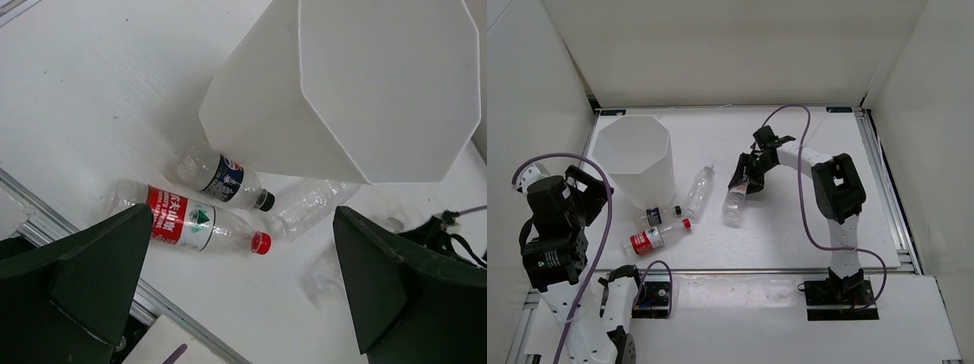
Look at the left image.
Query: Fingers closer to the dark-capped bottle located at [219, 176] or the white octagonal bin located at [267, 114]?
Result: white octagonal bin
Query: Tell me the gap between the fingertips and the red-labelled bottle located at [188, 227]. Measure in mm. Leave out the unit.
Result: 270
